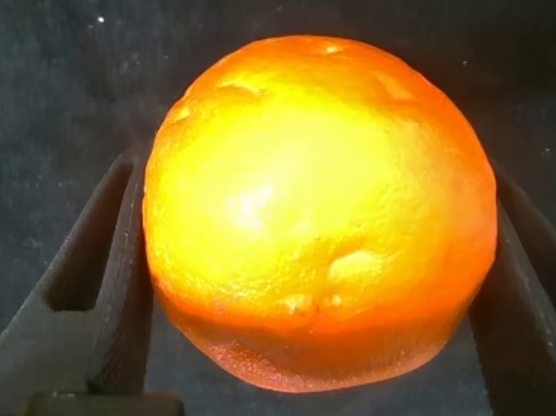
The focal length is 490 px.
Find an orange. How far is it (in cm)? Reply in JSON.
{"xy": [322, 197], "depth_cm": 7.6}
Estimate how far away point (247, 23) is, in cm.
11.8
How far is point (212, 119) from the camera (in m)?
0.088
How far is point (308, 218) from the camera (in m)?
0.076
